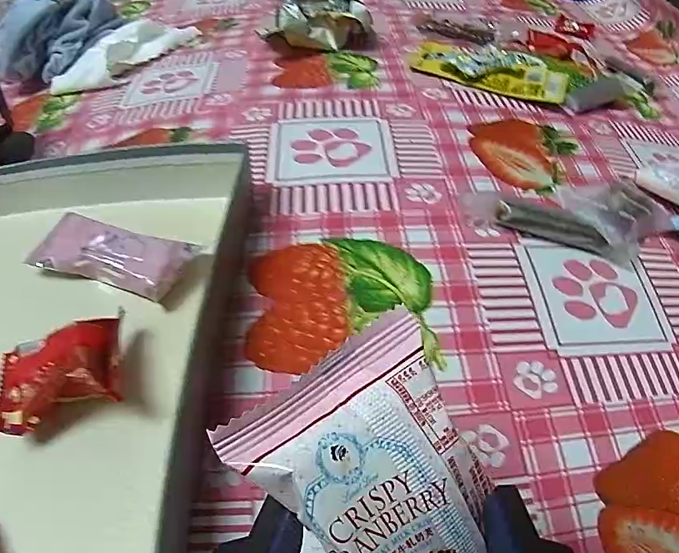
i need the depth for the spot at [75, 241]
Use millimetres.

236 millimetres.

Estimate the distance between the camera and the spot at [481, 413]. Use millimetres.

190 millimetres.

Answer this for the image: the spot at [410, 525] closer to the camera than the spot at [67, 549]? Write 1 for yes and 0 for no.

1

What's the range from the camera to the spot at [656, 482], in millimetres?

165 millimetres.

The spot at [124, 372] and the spot at [207, 16]: which is further from the camera?

The spot at [207, 16].

